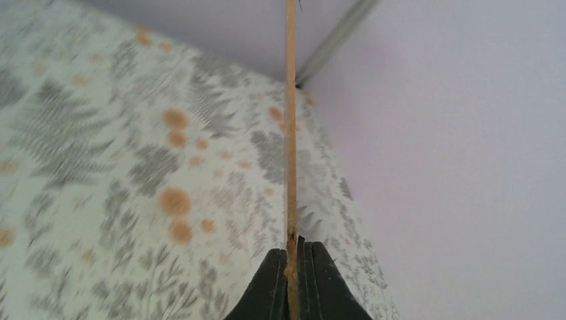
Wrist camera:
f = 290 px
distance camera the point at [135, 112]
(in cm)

Around 41.2 cm

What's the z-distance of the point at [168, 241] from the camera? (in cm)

Around 34.1 cm

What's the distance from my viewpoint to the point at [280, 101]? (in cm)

Around 66.8 cm

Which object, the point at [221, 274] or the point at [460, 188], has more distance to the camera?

The point at [460, 188]

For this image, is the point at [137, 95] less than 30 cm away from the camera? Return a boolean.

False

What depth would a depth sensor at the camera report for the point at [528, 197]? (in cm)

Around 39.1 cm

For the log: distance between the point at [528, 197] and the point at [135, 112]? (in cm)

Around 56.6 cm

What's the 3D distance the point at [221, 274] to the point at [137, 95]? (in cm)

Around 29.0 cm

